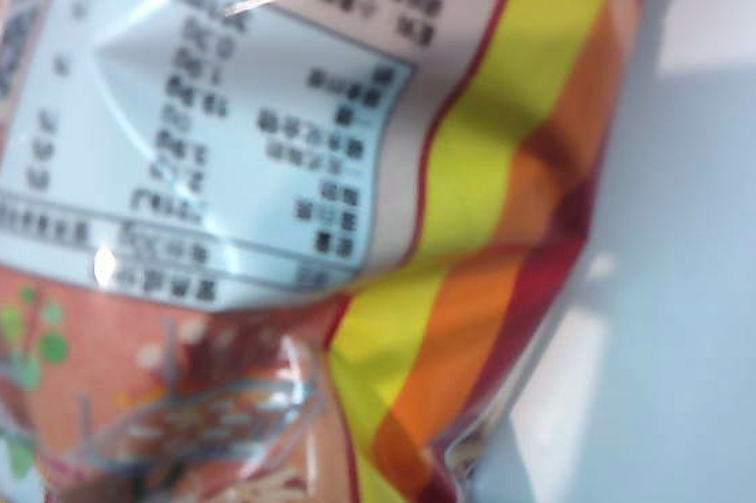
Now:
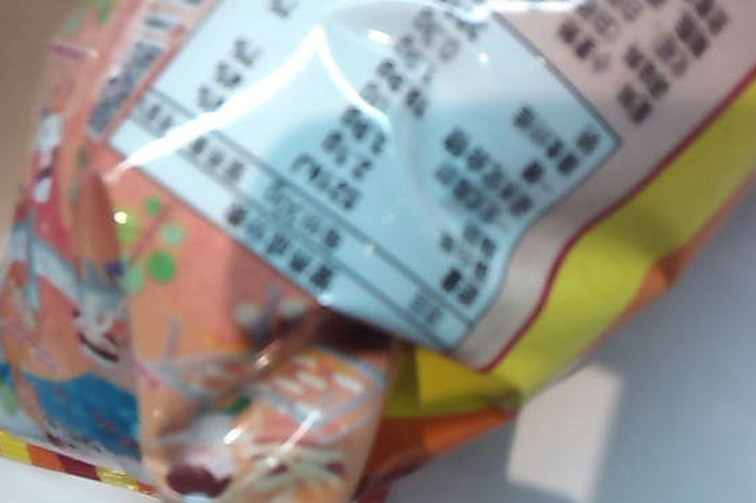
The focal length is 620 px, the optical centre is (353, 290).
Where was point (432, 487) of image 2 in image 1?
hidden
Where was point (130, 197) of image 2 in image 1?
moved
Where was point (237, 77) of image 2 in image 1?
moved
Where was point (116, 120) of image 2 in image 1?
moved
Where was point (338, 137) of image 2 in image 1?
moved
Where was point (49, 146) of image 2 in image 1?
moved
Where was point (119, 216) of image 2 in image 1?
moved
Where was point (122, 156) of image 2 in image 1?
moved
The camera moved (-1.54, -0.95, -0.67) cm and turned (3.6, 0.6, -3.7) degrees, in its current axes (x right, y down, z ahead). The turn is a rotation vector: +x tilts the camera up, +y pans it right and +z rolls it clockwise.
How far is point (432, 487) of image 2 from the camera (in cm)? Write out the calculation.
In image 1: hidden, so can't triangulate
Depth by eye ≈ 13.6 cm
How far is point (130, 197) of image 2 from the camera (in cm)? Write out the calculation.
In image 1: it moved, so can't triangulate
Depth by eye ≈ 6.8 cm
